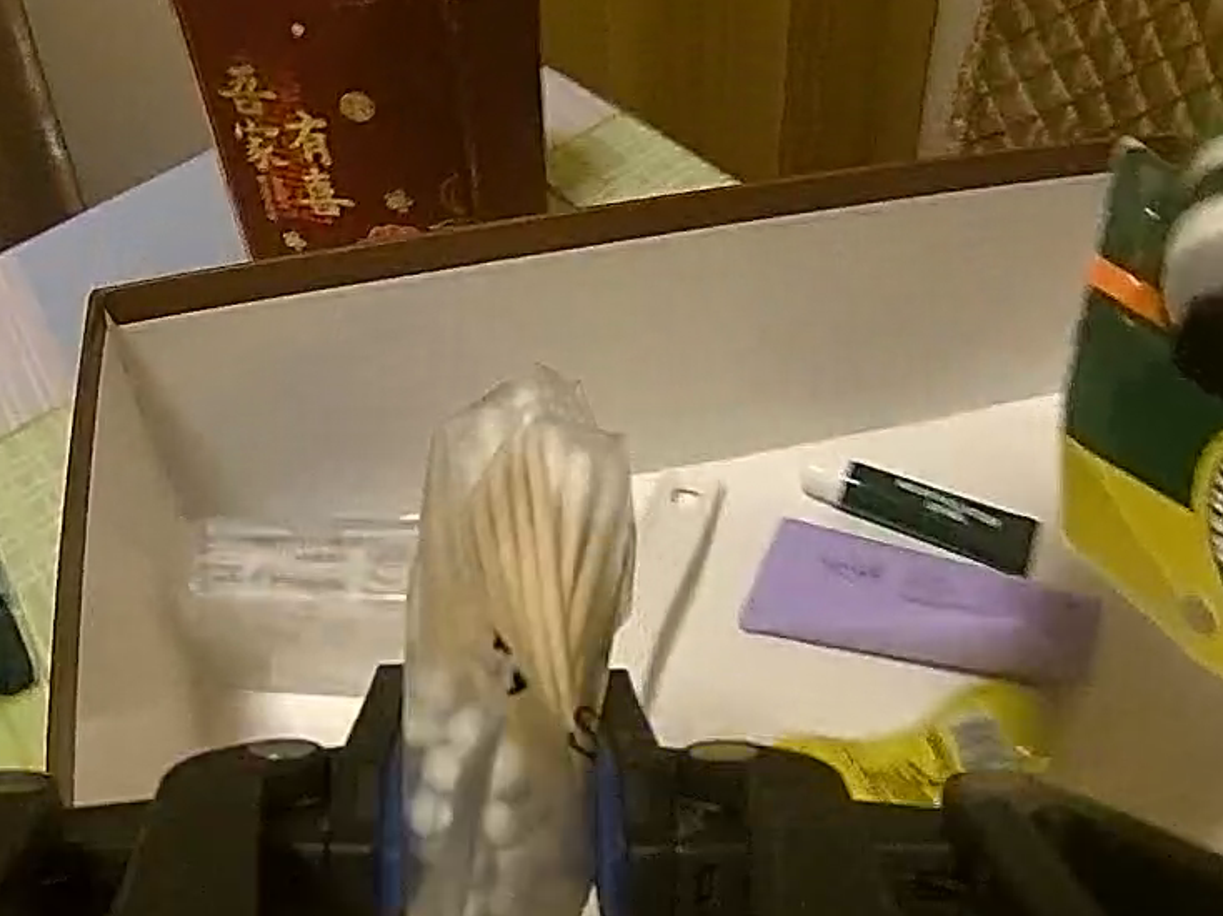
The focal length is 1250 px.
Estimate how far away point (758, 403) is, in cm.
43.3
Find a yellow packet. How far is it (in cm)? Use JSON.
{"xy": [952, 743], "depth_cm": 35.8}
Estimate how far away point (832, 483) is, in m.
0.44
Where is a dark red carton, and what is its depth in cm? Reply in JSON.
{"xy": [369, 85], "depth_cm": 42.6}
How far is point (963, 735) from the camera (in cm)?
36.0
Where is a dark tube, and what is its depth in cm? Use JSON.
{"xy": [933, 507], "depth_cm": 42.0}
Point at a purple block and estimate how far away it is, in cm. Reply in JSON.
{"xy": [918, 610], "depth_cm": 37.9}
